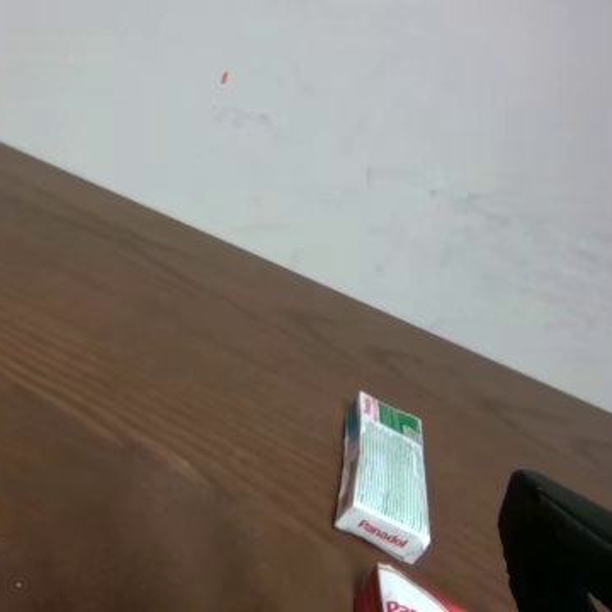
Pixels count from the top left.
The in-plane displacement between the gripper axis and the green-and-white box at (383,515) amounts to 8.9 cm to the right and 17.0 cm down.
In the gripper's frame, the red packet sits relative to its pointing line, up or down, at 16.8 cm down.
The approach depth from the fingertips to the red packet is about 10.9 cm.
